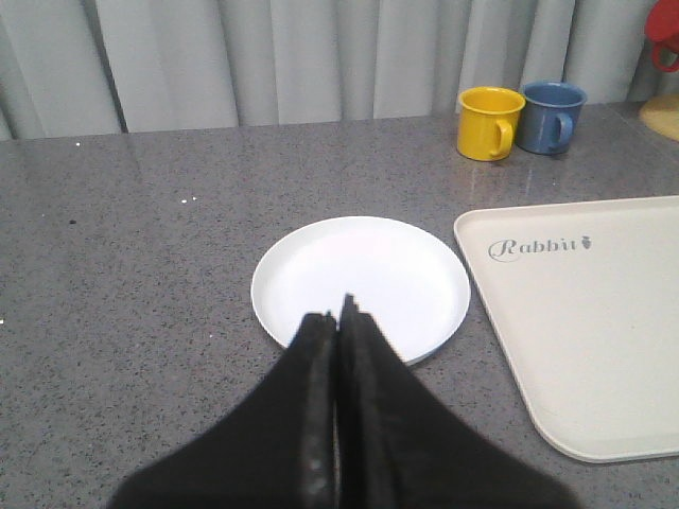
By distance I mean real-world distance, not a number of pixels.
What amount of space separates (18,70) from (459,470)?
30.52 inches

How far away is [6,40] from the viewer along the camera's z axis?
0.645 m

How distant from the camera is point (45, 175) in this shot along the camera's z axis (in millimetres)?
644

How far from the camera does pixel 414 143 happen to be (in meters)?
0.680

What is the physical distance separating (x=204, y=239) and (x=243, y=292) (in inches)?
3.72

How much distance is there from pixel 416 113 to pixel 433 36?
10.8 cm

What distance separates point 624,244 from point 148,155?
55.9 centimetres

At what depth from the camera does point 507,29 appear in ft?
2.271

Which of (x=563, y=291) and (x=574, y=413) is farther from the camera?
(x=563, y=291)

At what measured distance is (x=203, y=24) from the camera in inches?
25.36

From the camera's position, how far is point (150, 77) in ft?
2.227

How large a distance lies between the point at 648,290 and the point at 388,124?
15.65 inches

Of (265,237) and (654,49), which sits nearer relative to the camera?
(265,237)

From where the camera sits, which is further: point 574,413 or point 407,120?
point 407,120

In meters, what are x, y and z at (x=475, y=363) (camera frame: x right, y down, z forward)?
(0.103, 0.101, 0.397)

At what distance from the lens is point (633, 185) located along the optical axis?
58.1 centimetres

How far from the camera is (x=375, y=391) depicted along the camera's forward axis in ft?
0.269

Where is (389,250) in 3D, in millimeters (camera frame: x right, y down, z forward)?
(48, 19, 500)

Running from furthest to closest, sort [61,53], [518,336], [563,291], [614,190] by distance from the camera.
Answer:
[61,53] → [614,190] → [563,291] → [518,336]

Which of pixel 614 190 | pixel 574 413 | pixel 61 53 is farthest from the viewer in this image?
pixel 61 53

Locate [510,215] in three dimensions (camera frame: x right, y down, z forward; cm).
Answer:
(17.4, -1.6, 53.3)

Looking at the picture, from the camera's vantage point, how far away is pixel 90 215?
22.50 inches

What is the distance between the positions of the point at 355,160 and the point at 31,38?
0.418 meters
